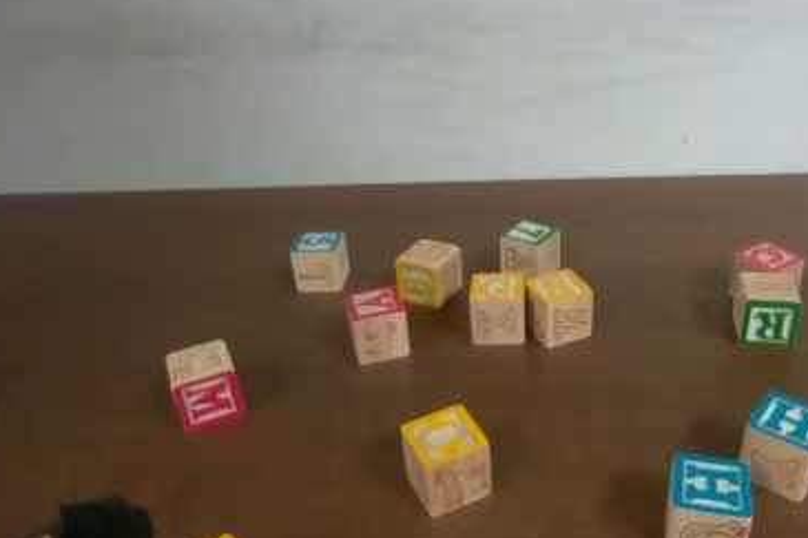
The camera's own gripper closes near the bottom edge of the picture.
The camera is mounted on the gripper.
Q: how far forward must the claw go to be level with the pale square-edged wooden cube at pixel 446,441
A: Along the gripper's pointing direction, the pale square-edged wooden cube at pixel 446,441 lies ahead of the fingertips by 175 mm.
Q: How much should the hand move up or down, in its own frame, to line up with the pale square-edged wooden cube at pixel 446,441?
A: The up/down move of the end effector in its own frame that lines it up with the pale square-edged wooden cube at pixel 446,441 is 126 mm down.
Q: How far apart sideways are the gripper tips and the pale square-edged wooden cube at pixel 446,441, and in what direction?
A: Centering the tool tip on the pale square-edged wooden cube at pixel 446,441 calls for a sideways translation of 24 mm to the left.
